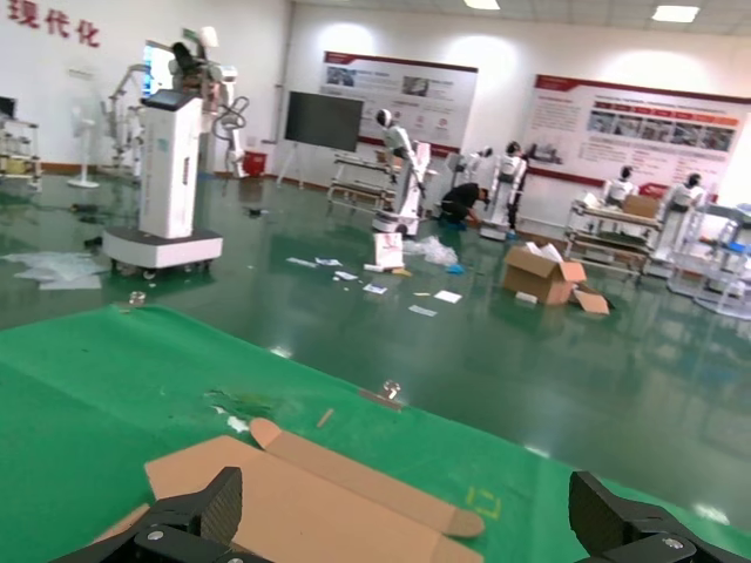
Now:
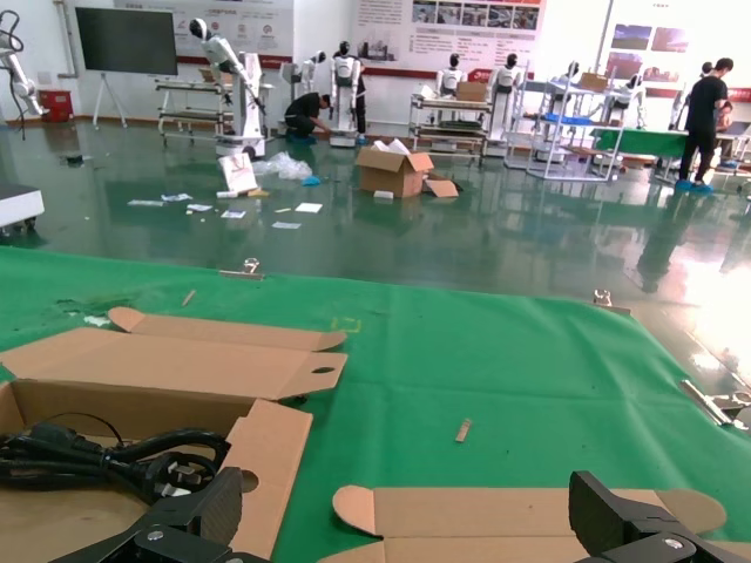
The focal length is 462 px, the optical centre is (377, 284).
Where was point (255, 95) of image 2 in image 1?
[419, 180]
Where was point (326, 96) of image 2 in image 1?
[486, 189]
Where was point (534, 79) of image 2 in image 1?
[718, 202]
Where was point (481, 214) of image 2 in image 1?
[630, 335]
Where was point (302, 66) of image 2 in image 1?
[467, 158]
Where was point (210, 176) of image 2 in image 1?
[361, 244]
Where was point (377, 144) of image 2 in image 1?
[529, 246]
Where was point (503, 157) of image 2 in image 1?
[667, 279]
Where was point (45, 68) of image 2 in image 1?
[253, 134]
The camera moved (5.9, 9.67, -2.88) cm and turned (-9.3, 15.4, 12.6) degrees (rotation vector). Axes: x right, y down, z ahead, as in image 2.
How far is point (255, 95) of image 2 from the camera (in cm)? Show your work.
Same point in image 1: (419, 180)
Lens distortion: small
Corrected for the turn = (419, 180) rotated by (9.3, -15.4, -12.6) degrees = (259, 102)
Shift in y = 102 − 95 = 7 px, too small to triangulate
Depth by eye ≈ 503.1 cm
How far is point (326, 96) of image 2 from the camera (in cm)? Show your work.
Same point in image 1: (486, 189)
Lens distortion: small
Corrected for the turn = (486, 189) rotated by (9.3, -15.4, -12.6) degrees = (330, 102)
Shift in y = 102 − 96 = 6 px, too small to triangulate
Depth by eye ≈ 612.4 cm
